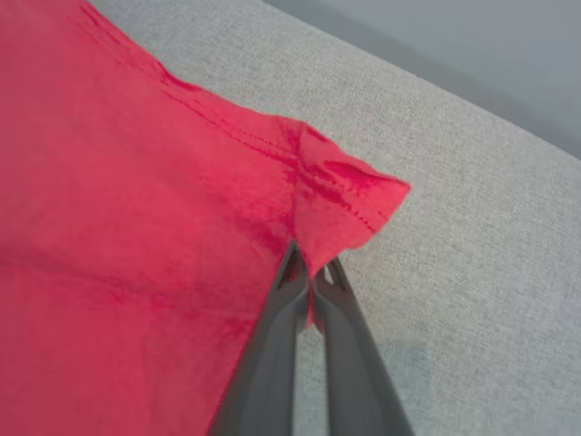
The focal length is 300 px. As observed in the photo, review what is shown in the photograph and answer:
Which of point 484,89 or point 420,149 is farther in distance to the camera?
point 484,89

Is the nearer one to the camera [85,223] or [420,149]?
[85,223]

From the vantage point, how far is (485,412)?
0.528 feet

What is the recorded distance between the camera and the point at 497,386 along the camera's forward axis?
6.46 inches

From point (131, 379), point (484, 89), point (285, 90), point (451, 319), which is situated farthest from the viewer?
point (484, 89)

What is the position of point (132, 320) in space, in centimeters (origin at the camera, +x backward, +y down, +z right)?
(-15.0, 5.1, -7.9)

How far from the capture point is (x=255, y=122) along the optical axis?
177mm

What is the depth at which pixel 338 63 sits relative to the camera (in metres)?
0.201

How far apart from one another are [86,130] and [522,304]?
273mm

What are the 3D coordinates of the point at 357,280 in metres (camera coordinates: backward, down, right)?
(-0.168, 0.036, 0.038)

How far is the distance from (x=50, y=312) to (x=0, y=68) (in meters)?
0.143

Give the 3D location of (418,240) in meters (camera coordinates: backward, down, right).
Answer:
(-0.176, 0.013, 0.076)

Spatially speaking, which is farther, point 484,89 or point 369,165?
point 484,89

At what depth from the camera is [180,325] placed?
0.152 m

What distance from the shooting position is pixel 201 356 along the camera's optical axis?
14.8cm

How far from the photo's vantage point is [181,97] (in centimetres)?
17.6

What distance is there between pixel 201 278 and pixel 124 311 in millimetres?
41

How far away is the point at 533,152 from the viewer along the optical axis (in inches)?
8.05

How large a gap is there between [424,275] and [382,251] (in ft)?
0.093

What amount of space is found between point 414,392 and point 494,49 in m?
0.353

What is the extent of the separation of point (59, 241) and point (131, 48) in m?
0.120

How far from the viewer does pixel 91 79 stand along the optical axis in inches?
6.75

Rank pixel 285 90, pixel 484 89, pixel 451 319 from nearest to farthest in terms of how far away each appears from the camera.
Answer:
pixel 451 319
pixel 285 90
pixel 484 89
